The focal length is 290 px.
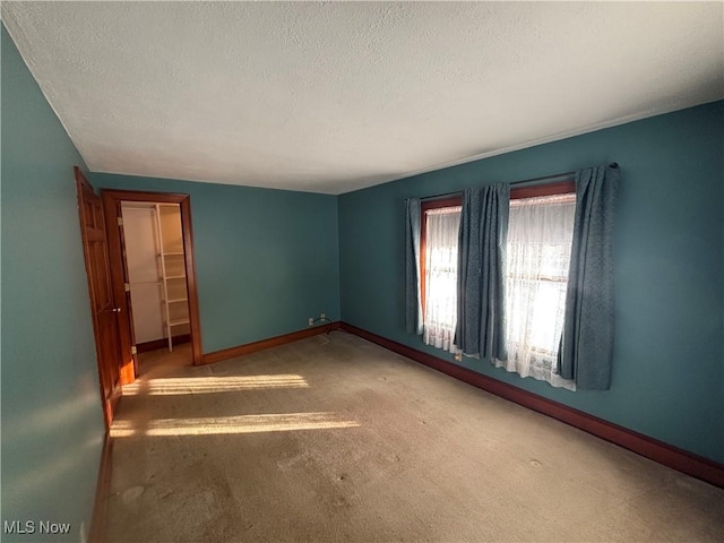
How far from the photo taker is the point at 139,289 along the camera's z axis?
3.99 m

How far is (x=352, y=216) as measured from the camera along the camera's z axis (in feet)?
14.3

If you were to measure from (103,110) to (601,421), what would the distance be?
147 inches

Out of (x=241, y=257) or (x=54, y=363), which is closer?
(x=54, y=363)

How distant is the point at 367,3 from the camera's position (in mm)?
897

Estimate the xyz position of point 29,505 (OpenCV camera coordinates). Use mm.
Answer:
(-1020, 717, 891)

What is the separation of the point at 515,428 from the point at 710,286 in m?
1.51

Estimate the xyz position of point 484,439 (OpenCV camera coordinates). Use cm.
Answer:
(91, 124, 214)

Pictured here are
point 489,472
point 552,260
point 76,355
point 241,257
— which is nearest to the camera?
point 76,355

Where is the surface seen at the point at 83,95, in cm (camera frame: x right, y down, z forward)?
(-134, -84, 139)

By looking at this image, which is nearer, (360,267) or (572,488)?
(572,488)

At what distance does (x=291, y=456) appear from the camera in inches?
78.7

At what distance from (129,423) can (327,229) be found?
3.20m

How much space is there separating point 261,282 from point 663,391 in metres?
3.97

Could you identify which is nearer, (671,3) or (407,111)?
(671,3)

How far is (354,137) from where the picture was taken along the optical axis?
2057 millimetres

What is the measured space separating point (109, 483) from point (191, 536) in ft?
2.54

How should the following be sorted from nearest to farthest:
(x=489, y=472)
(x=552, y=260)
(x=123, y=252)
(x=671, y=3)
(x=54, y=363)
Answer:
(x=671, y=3) → (x=54, y=363) → (x=489, y=472) → (x=552, y=260) → (x=123, y=252)

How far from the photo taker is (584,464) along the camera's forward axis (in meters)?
1.88

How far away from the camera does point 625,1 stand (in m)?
0.91

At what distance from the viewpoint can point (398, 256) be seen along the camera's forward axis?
3697mm

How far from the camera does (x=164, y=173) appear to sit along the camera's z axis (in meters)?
3.00

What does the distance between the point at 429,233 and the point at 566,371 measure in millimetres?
1762
